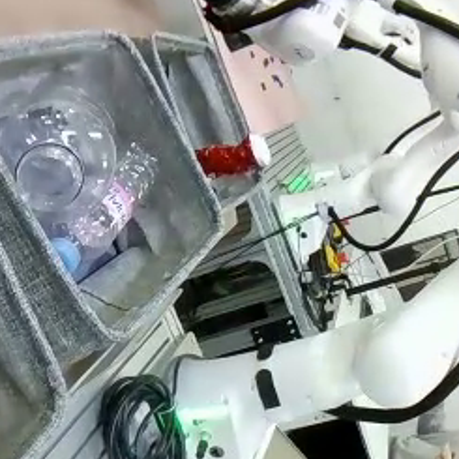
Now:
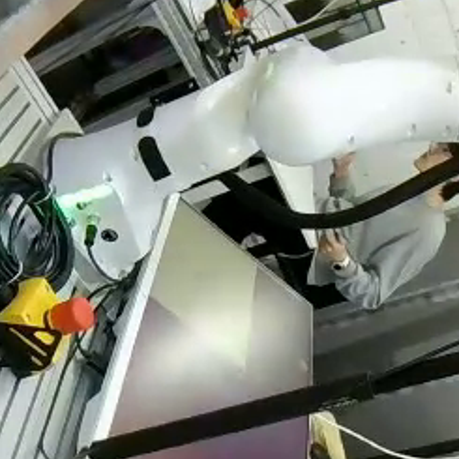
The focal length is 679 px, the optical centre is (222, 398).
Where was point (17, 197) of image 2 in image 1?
[145, 405]
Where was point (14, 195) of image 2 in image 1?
[142, 403]
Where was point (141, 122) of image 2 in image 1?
[260, 356]
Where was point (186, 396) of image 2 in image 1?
out of view
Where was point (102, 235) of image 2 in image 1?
[210, 450]
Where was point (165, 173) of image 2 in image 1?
[275, 403]
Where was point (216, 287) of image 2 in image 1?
out of view
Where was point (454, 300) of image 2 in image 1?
out of view
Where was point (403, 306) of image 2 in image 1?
out of view
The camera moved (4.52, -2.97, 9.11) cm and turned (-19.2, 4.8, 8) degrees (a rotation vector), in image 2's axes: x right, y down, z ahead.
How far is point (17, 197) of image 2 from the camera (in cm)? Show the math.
Same point in image 1: (145, 405)
Lens distortion: too large to triangulate
Depth by eye ≈ 75.5 cm
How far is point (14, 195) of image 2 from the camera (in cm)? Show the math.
Same point in image 1: (142, 403)
Lens distortion: too large to triangulate
Depth by eye ≈ 74.9 cm
